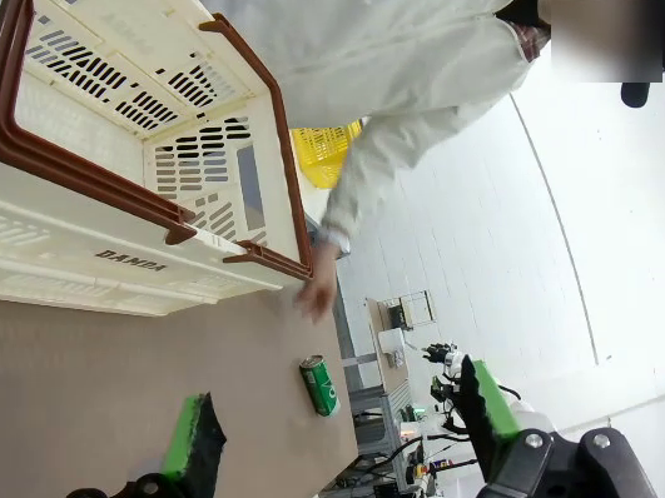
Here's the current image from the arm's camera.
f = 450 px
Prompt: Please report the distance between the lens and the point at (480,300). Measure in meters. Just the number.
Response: 4.61

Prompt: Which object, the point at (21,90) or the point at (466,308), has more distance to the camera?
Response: point at (466,308)

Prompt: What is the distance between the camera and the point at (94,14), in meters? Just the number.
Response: 0.33

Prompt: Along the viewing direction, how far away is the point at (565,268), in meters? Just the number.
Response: 4.36

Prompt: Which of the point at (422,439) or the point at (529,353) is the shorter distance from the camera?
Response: point at (422,439)

